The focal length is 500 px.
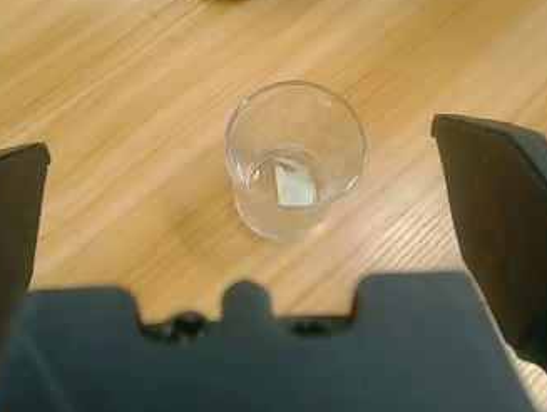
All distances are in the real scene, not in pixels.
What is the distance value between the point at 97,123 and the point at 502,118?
281 mm

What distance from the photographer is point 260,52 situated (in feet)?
1.18

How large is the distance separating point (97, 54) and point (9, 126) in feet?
0.27

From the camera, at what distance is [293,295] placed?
12.25 inches

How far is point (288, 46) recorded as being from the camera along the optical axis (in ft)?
1.19

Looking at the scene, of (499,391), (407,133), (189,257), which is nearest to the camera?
(499,391)

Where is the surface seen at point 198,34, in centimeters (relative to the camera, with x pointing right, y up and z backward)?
(-5.6, 12.8, -36.1)

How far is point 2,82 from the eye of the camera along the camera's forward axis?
1.119 ft

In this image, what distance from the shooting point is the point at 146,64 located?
0.35 m

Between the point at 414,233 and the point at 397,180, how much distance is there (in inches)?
1.46

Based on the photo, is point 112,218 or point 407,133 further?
point 407,133

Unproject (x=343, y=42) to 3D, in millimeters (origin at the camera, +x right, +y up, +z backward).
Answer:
(52, 120, -365)

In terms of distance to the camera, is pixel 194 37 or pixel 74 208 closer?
pixel 74 208

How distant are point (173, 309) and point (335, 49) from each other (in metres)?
0.22

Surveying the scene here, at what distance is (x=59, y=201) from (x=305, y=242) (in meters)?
0.16

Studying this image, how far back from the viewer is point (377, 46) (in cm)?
36.6

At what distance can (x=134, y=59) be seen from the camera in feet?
1.16

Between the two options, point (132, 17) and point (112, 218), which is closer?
point (112, 218)

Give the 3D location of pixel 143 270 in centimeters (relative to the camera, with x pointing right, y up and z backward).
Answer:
(-8.2, -4.1, -30.9)

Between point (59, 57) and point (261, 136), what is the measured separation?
0.536ft

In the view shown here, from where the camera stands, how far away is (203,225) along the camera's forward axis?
320 mm

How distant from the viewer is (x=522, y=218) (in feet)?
0.29

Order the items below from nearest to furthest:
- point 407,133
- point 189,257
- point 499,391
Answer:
point 499,391, point 189,257, point 407,133
